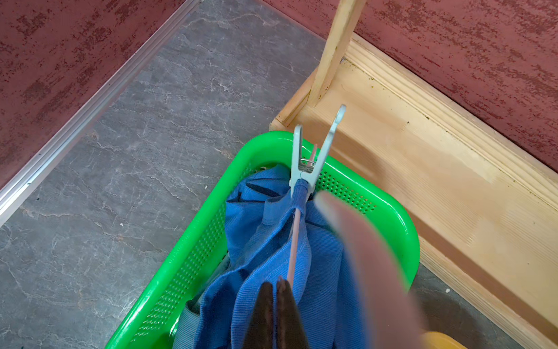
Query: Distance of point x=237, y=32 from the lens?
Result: The camera is 46 cm from point x=237, y=32.
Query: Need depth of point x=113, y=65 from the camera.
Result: Estimated at 47 cm.
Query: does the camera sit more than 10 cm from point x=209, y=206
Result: Yes
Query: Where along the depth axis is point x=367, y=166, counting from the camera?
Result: 42 cm from the camera.
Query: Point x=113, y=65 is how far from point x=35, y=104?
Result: I'd say 15 cm.
